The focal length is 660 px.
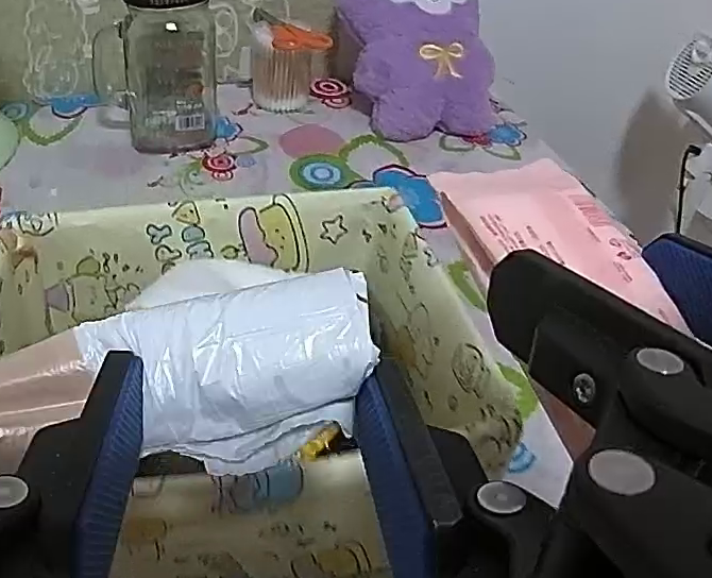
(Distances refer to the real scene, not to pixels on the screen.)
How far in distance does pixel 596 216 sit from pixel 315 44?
0.44 meters

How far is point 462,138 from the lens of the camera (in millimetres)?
592

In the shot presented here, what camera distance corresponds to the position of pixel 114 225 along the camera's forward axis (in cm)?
29.0

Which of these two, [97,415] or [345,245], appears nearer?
[97,415]

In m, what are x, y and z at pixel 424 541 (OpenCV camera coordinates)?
(0.009, 0.032, 0.079)

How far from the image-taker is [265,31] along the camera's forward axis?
0.57 metres

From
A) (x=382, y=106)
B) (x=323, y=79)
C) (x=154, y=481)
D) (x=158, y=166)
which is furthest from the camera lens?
(x=323, y=79)

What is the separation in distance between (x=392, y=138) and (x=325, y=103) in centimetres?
9.0

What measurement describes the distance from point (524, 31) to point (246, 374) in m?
0.72

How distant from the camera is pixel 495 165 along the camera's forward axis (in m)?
0.56

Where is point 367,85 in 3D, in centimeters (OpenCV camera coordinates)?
(1.3, -18.2, 57.1)

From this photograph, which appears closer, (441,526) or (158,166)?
(441,526)

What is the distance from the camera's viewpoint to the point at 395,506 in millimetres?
92

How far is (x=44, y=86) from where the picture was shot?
0.59 metres

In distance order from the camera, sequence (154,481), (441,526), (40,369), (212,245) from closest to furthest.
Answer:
(441,526)
(40,369)
(154,481)
(212,245)

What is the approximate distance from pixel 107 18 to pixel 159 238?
385 mm

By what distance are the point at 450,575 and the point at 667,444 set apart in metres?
0.03

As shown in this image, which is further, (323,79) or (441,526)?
(323,79)

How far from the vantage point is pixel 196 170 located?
51.1cm

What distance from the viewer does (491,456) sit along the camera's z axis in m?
0.22

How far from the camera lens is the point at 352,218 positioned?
328 mm

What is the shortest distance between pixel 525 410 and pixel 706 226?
583 mm

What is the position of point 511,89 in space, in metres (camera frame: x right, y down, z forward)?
(0.198, -0.238, 0.767)
